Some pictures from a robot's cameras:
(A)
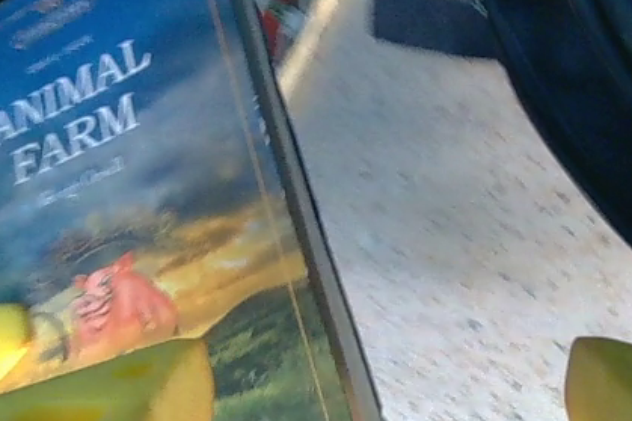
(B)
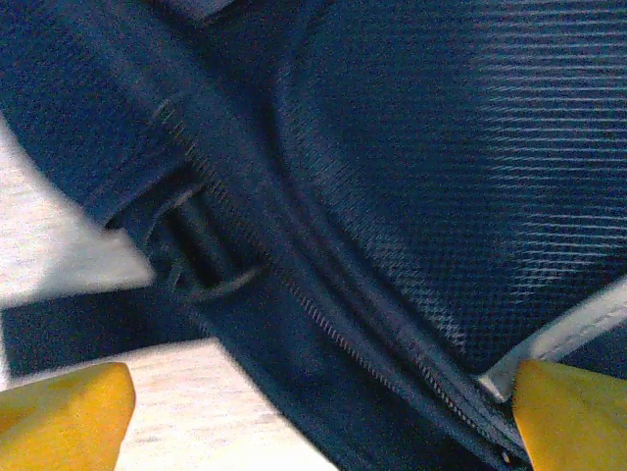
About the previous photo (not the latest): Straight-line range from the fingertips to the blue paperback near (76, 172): one hundred fifty-one millimetres.
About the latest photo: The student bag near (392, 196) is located forty-nine millimetres from the end effector's fingertips.
